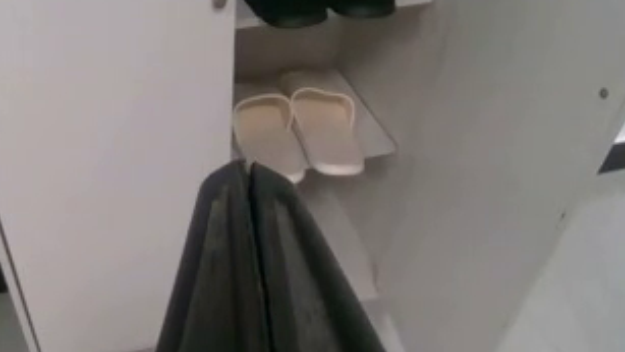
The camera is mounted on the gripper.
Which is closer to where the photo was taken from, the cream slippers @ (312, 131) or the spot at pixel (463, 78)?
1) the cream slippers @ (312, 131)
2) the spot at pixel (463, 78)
2
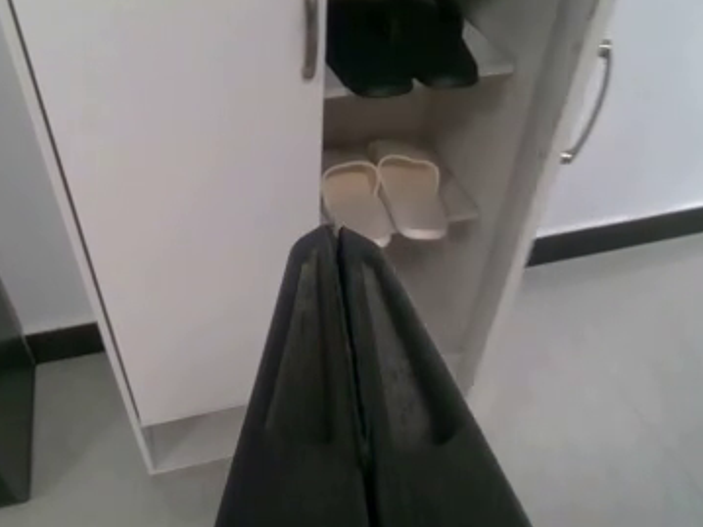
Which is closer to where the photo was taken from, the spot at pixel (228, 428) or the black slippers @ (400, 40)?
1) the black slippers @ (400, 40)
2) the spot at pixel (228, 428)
1
